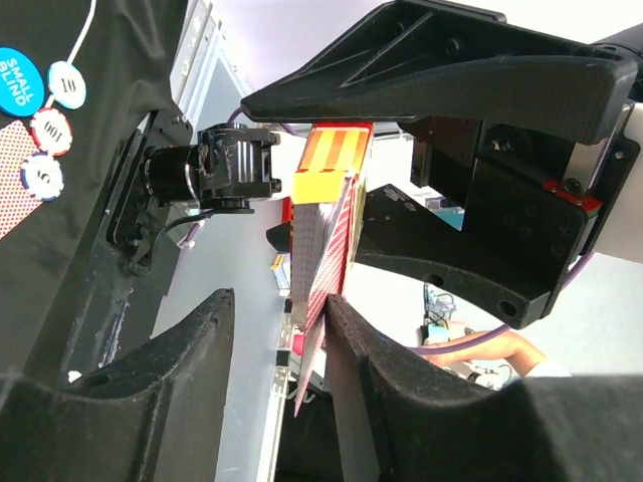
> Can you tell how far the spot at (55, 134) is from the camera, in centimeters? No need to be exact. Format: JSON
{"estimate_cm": 35}
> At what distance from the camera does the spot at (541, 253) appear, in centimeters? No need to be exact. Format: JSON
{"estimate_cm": 18}
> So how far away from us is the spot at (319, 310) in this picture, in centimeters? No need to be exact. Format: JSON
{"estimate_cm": 15}
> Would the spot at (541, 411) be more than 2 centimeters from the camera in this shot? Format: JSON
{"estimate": true}
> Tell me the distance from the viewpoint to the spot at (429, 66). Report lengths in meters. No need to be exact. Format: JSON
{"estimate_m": 0.17}
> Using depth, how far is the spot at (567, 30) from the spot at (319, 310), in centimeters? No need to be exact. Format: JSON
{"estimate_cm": 65}
